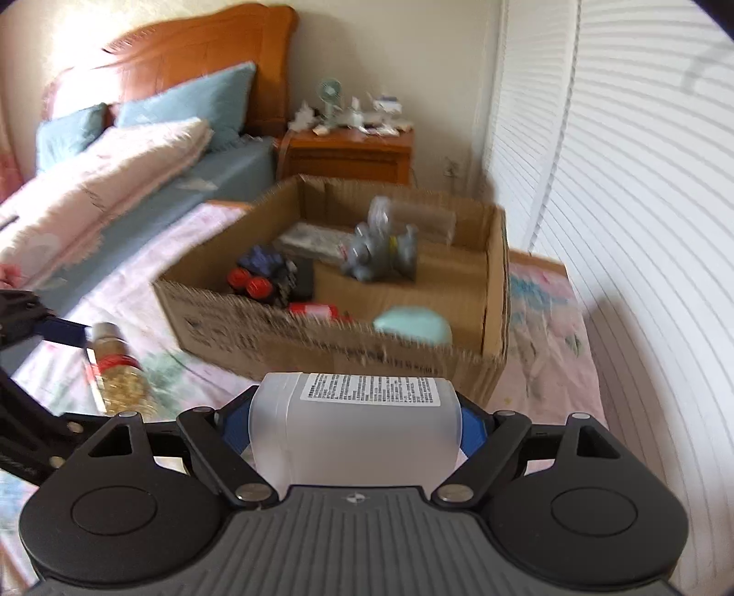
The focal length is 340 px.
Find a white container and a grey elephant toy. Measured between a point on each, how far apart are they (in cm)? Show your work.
White container: pixel (317, 429), depth ≈ 10.3 cm
Grey elephant toy: pixel (373, 255), depth ≈ 30.7 cm
Difference in the image plane ≈ 9.4 cm
Depth difference = 30.7 - 10.3 = 20.4 cm
Total distance = sqrt(difference in the image plane^2 + depth difference^2) = sqrt(9.4^2 + 20.4^2) = 22.5 cm
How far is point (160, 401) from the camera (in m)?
0.237
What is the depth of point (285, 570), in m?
0.038
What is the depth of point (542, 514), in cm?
4.6
